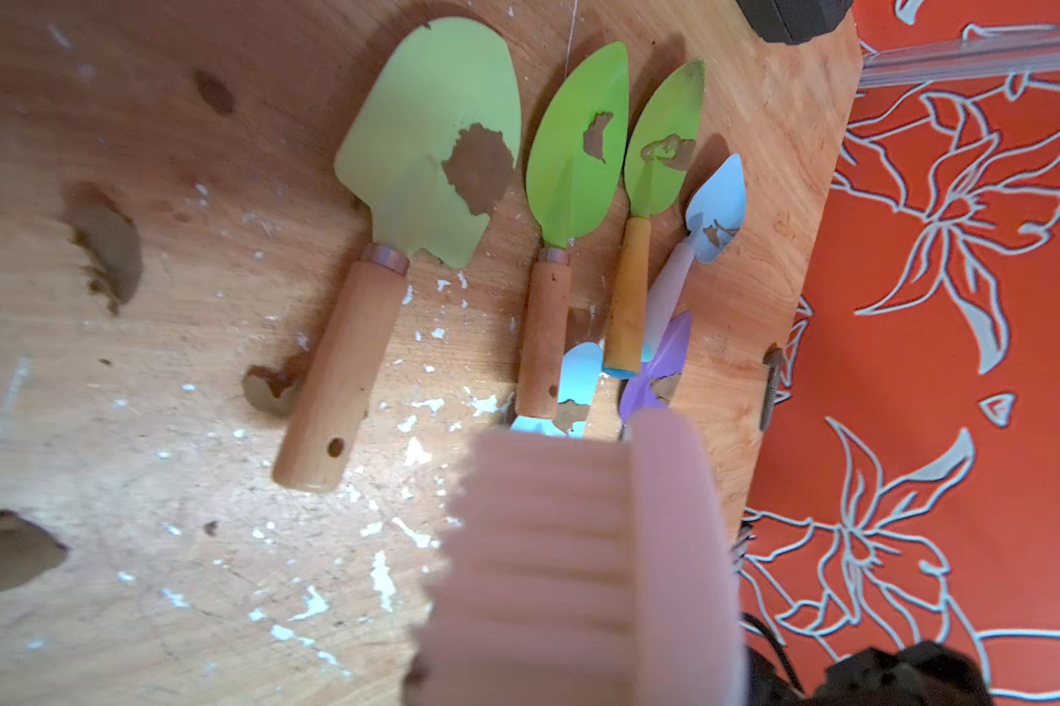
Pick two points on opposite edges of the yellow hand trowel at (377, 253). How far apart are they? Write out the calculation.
True span ≈ 17.5 cm
Edges: (291, 419), (494, 32)
Apparent span = sqrt((494 - 291)^2 + (419 - 32)^2) = 437 px
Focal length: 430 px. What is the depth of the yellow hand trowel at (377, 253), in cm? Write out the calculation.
Depth = focal length * true span / apparent span = 430 * 17.5 / 437 = 17.2 cm
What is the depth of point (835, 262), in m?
0.708
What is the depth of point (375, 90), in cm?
16.9
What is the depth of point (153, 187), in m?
0.131
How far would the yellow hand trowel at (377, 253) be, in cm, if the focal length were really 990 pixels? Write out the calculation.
Depth = focal length * true span / apparent span = 990 * 17.5 / 437 = 39.6 cm
